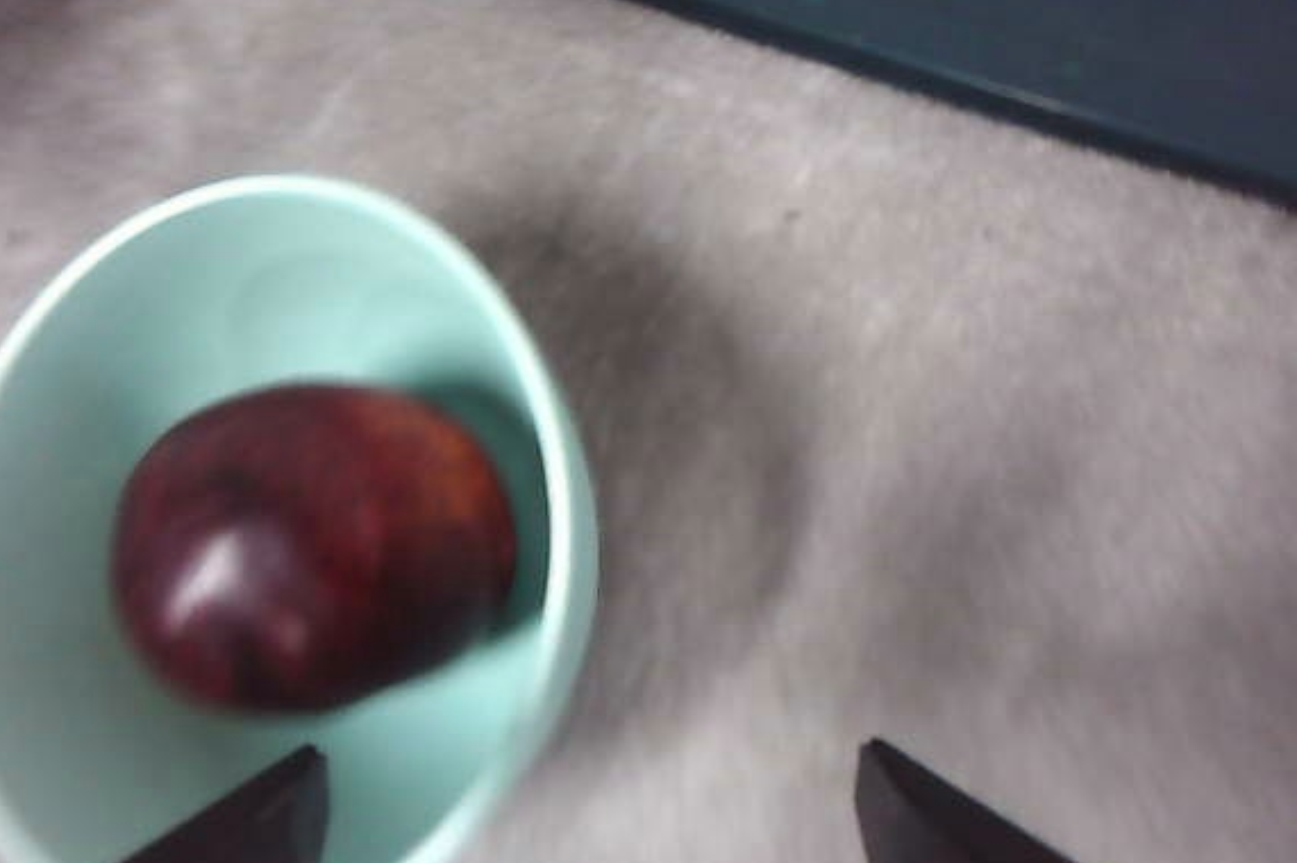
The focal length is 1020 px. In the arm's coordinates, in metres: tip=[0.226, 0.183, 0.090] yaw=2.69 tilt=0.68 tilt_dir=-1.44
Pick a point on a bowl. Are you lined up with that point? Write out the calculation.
Bowl: at (135, 757)
Spot straight below the gripper: (740, 760)
Gap right in the image ≈ -0.098 m
Gap up in the image ≈ -0.001 m
Image right, in the arm's axes = (cos(yaw), sin(yaw)) = (cos(2.69), sin(2.69)) = (-0.900, 0.436)
Image up, in the arm's axes = (-sin(yaw), cos(yaw)) = (-0.436, -0.900)
Move = gap right · image right + gap up · image up = -0.098 · (-0.900, 0.436) + (-0.001) · (-0.436, -0.900) = (0.089, -0.042) m
New position = tip + move = (0.226, 0.183) + (0.089, -0.042) = (0.315, 0.141) m
Distance to move = √(0.089² + (-0.042)²) = 0.098 m
Lined up (within 0.02 m)? 0.098 ≥ 0.02, so no
